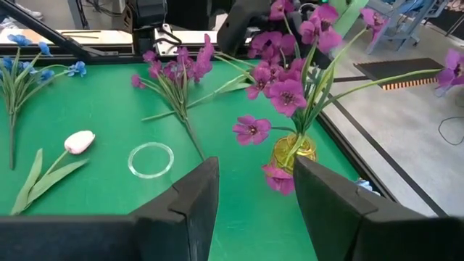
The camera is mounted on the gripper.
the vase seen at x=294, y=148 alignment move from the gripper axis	Right by 0.083 meters, down by 0.094 meters
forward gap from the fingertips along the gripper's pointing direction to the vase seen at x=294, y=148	0.217 meters
